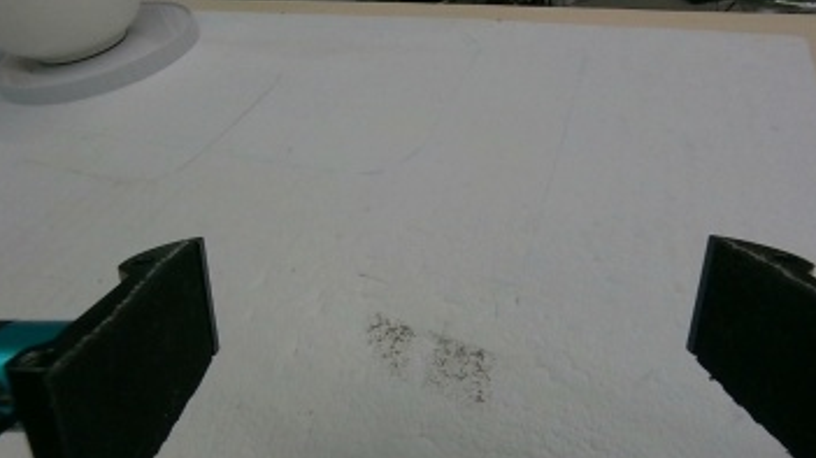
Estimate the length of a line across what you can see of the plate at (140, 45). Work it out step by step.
Actual span ≈ 15.9 cm
Opposite edges: (4, 94), (195, 19)
Span in the image = √((195 − 4)² + (94 − 19)²) = 205 px
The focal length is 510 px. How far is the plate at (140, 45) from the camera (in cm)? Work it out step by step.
Depth = focal length × actual span ÷ span in the image = 510 × 15.9 ÷ 205 = 39.6 cm
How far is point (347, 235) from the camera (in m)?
0.240
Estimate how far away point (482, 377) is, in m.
0.179
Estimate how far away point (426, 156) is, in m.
0.276
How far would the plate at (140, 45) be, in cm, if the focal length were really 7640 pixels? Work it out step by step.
Depth = focal length × actual span ÷ span in the image = 7640 × 15.9 ÷ 205 = 592.6 cm
